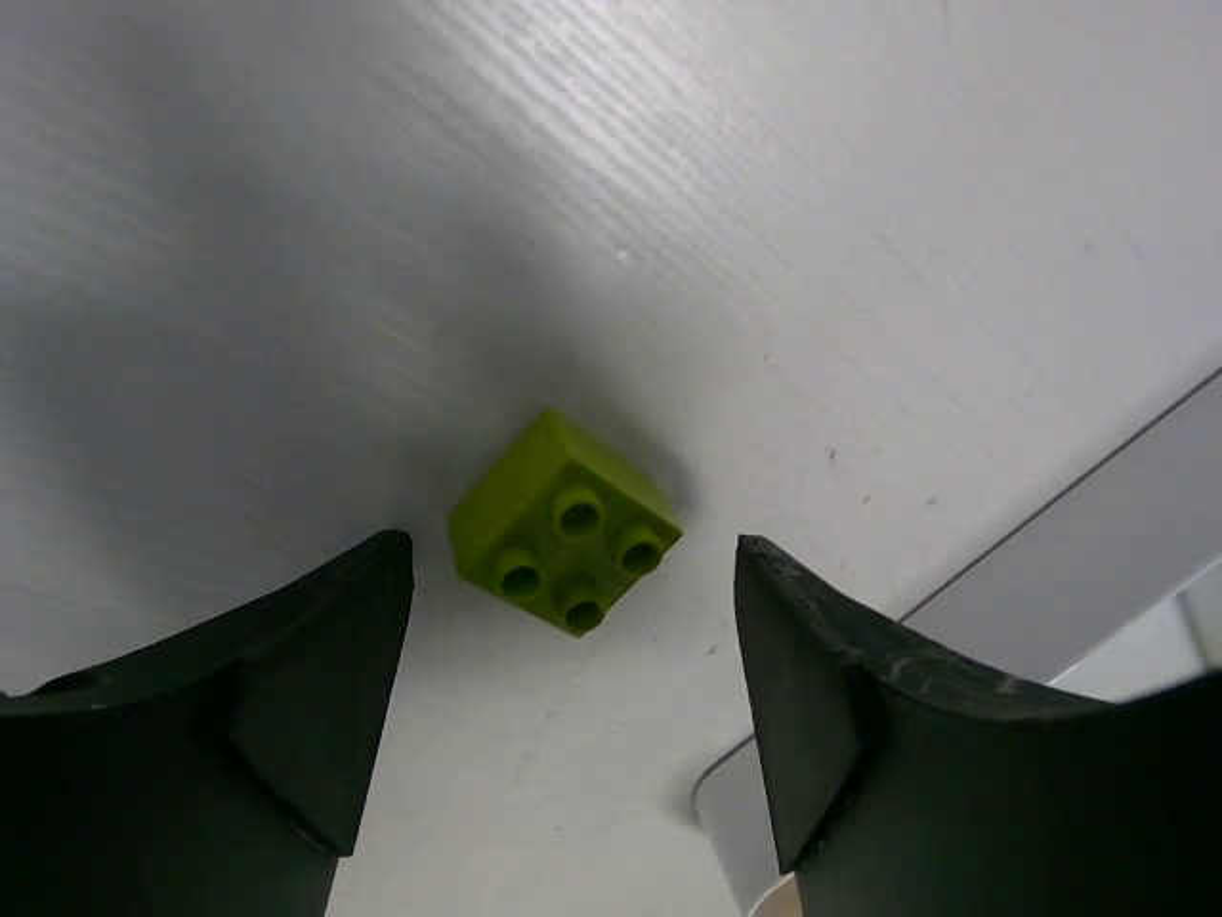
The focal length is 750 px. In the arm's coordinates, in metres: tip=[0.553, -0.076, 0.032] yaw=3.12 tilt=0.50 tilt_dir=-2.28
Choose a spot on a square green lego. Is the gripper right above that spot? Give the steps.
Square green lego: at (562, 526)
Where the gripper would land: (569, 550)
Error right in the picture ≈ -0.004 m
Error up in the picture ≈ 0.014 m
Picture right, in the arm's axes = (cos(yaw), sin(yaw)) = (cos(3.12), sin(3.12)) = (-1.000, 0.022)
Picture up, in the arm's axes = (-sin(yaw), cos(yaw)) = (-0.022, -1.000)
Move = error right * picture right + error up * picture up = -0.004 * (-1.000, 0.022) + 0.014 * (-0.022, -1.000) = (0.004, -0.014) m
Goal = tip + move = (0.553, -0.076) + (0.004, -0.014) = (0.557, -0.090) m
Distance to move = sqrt(0.004^2 + (-0.014)^2) = 0.015 m
Lined up (within 0.02 m)? 0.015 < 0.02, so yes
